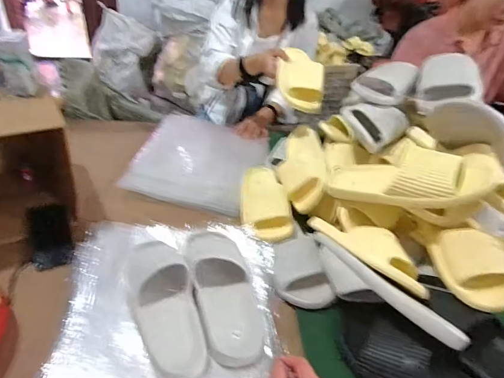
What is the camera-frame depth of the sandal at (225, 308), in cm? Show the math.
Edge pixels: (209, 231), (245, 367)
Actual size parallel to the image plane ≈ 24.1 cm
Apparent size = √((245 - 209)² + (367 - 231)²) = 141 px
Focal length ≈ 350 px
Distance from the camera = focal length × actual size / apparent size = 350 × 24.1 / 141 = 59.8 cm
